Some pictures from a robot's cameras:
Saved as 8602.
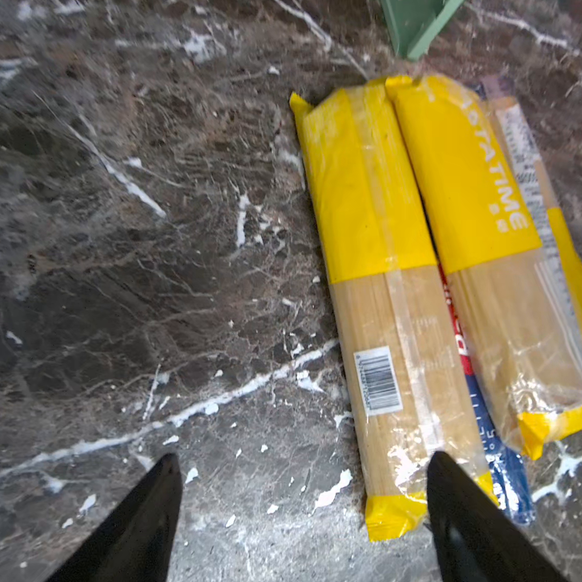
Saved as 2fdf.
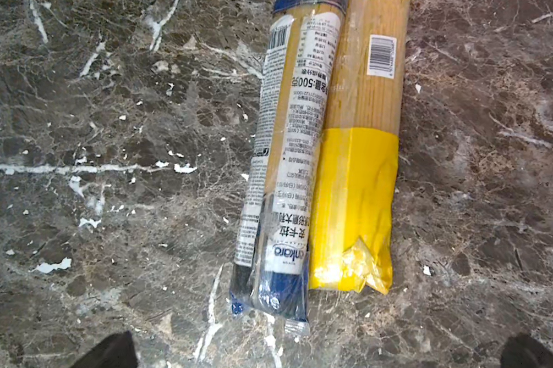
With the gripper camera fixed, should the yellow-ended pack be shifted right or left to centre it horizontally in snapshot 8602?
Left
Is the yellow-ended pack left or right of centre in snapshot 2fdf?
Right
